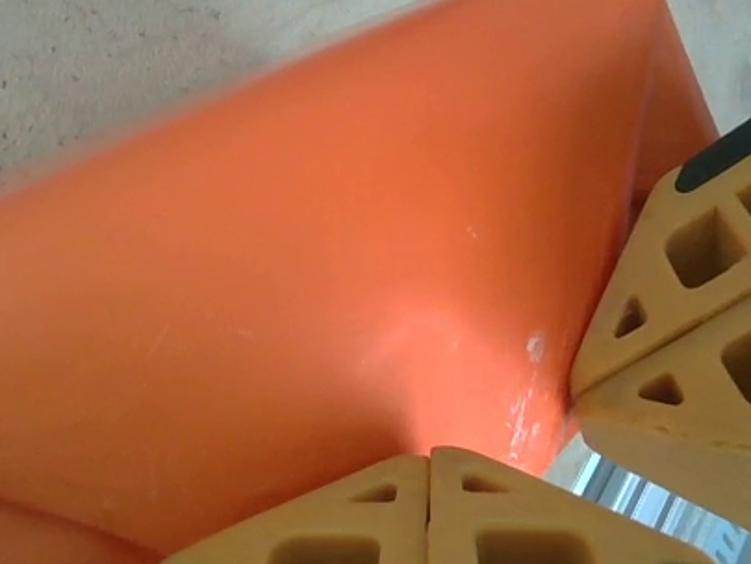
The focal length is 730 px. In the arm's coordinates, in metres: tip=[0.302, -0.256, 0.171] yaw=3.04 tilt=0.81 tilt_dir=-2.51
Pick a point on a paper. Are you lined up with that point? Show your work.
Paper: at (264, 281)
Going straight down, the gripper lands at: (108, 351)
Gap right in the image ≈ -0.025 m (measured in the arm's xy plane; from this camera angle, the point appears right of the landing spot)
Gap up in the image ≈ 0.027 m
Image right, in the arm's axes = (cos(yaw), sin(yaw)) = (cos(3.04), sin(3.04)) = (-0.995, 0.101)
Image up, in the arm's axes = (-sin(yaw), cos(yaw)) = (-0.101, -0.995)
Move = gap right * image right + gap up * image up = -0.025 * (-0.995, 0.101) + 0.027 * (-0.101, -0.995) = (0.022, -0.029) m
Target = tip + move = (0.302, -0.256) + (0.022, -0.029) = (0.324, -0.285) m
Distance to move = sqrt(0.022^2 + (-0.029)^2) = 0.036 m
Lined up (within 0.02 m)? 0.036 >= 0.02, so no
